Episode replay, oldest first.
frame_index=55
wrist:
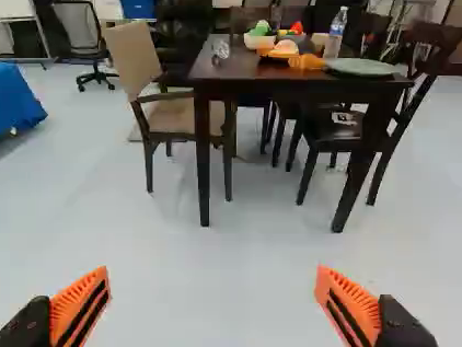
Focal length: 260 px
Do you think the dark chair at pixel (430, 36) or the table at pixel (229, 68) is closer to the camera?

table

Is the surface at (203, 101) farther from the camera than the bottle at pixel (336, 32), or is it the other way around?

bottle at pixel (336, 32)

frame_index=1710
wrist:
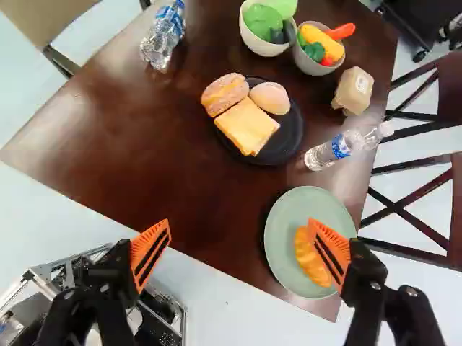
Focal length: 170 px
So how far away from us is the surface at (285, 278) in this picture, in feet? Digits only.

1.2

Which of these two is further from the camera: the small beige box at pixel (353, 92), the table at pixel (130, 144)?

small beige box

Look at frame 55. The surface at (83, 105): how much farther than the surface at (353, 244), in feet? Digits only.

4.9

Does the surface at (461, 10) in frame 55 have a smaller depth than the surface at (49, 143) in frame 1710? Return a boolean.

False

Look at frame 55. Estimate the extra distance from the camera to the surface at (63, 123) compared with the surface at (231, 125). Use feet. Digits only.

3.7

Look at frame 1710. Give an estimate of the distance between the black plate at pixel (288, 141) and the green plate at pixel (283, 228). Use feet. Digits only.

0.8

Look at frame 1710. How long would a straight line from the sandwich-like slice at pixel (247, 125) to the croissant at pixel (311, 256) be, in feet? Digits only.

1.1

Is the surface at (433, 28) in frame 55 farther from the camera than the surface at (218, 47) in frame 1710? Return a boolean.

True

